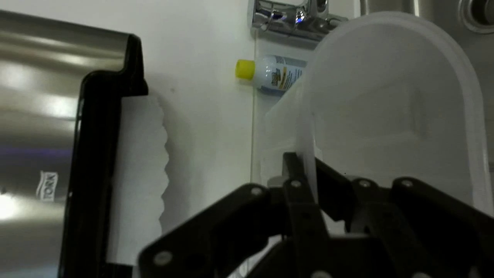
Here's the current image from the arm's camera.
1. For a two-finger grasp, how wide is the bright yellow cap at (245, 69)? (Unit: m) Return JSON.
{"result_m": 0.032}
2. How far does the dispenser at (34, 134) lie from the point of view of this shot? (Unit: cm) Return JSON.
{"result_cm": 23.1}
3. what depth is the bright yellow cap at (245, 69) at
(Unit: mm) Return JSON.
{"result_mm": 483}
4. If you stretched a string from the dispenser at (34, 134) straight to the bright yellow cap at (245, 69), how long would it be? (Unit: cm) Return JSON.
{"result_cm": 32.4}
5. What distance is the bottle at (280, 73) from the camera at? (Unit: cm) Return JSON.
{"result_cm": 48.2}
